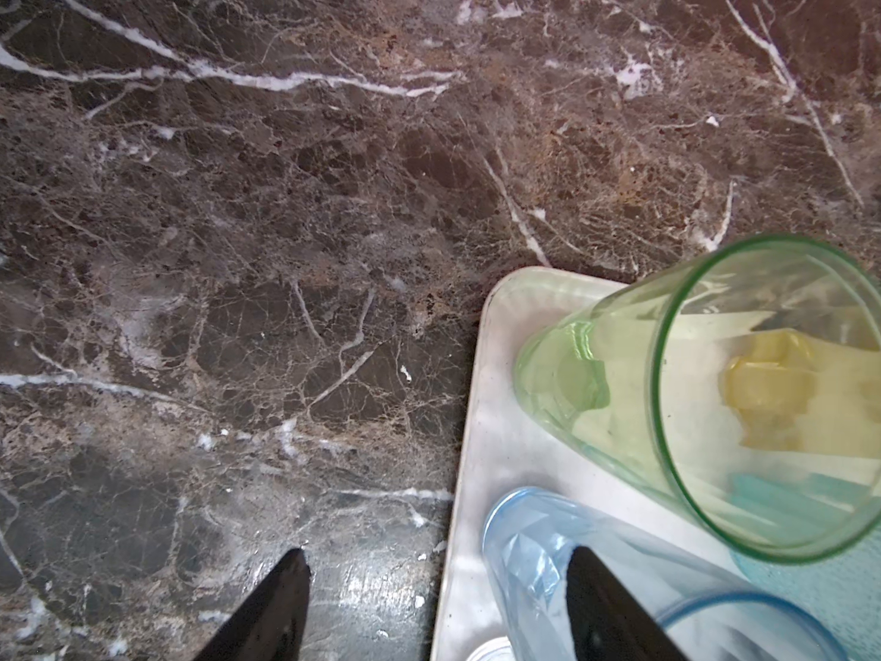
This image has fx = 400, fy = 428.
Operator: Along the gripper's forward direction, how far do the fingertips have left to the tray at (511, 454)? Round it.
Robot: 0.12m
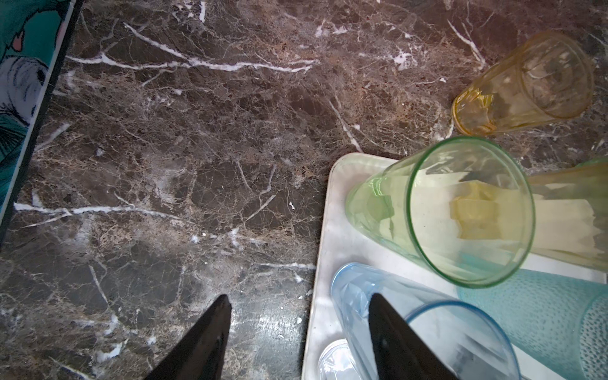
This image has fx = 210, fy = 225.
Operator: Along the gripper's forward direction, how far do the fingertips have left to the pale blue tumbler at (549, 310)? Round it.
Robot: 0.05m
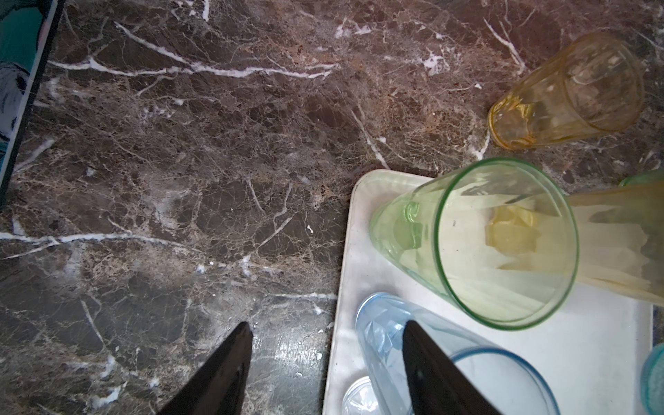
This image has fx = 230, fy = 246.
Operator: Along the gripper's forward direction, how far do the fingertips have left to the tray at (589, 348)? Round it.
Robot: 0.11m
